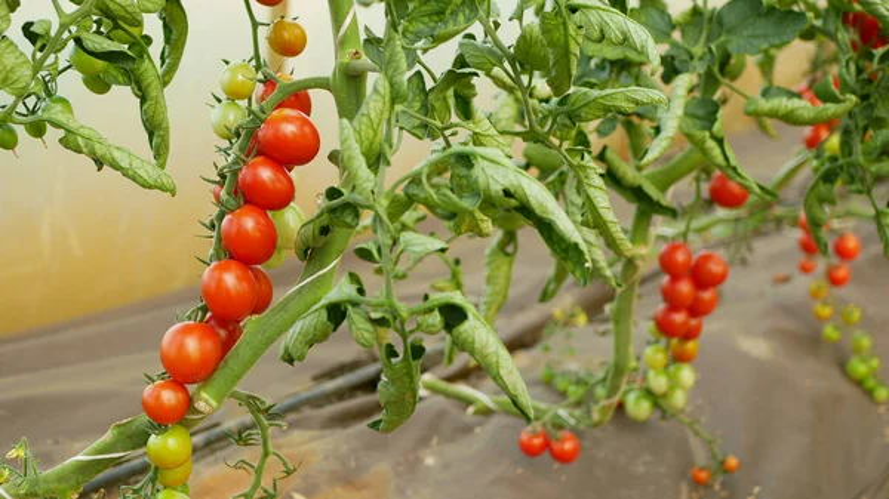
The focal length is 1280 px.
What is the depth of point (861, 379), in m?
1.257
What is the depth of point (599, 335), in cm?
138.5
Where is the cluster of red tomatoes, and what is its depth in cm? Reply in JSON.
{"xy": [556, 446], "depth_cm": 102.0}
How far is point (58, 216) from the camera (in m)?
1.075
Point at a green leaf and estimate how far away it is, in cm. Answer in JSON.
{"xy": [107, 151], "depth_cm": 57.6}
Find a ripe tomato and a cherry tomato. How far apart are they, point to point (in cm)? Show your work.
Ripe tomato: at (190, 351), depth ~ 64.0 cm
Cherry tomato: at (289, 138), depth ~ 61.9 cm
Gap across the image ~ 11.7 cm
Depth gap = 64.0 - 61.9 = 2.1 cm
Straight-line distance = sqrt(gap across the image**2 + depth gap**2) = sqrt(11.7**2 + 2.1**2) = 11.9 cm
